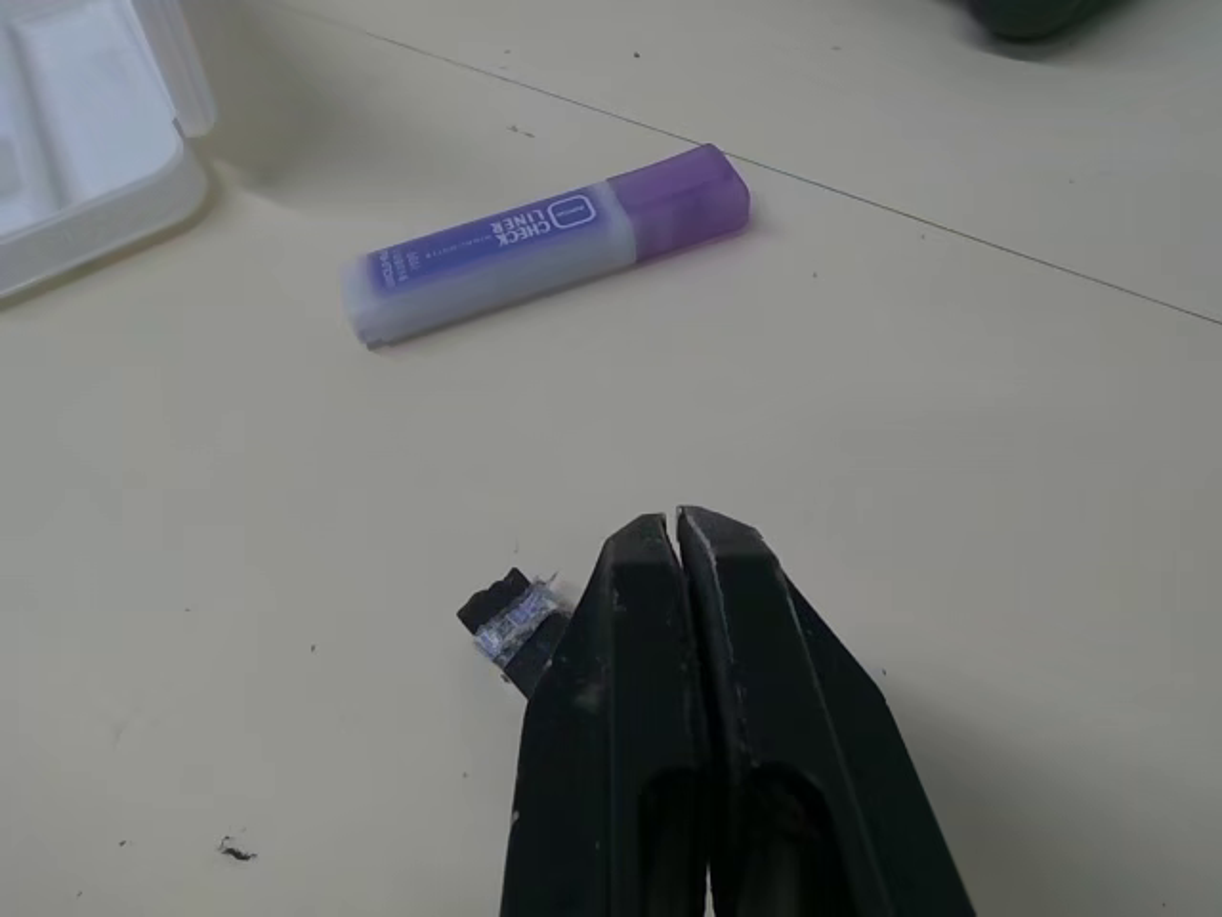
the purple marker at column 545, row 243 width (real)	25 mm.
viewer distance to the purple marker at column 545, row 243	205 mm.
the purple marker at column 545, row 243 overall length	115 mm.
